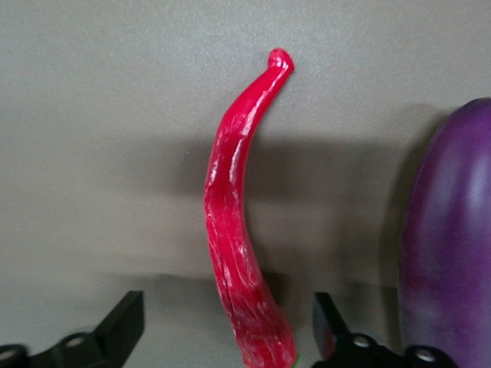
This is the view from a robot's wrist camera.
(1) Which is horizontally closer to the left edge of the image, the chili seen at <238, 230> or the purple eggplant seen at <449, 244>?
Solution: the chili
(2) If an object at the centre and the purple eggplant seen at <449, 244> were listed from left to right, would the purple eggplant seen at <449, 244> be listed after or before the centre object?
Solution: after
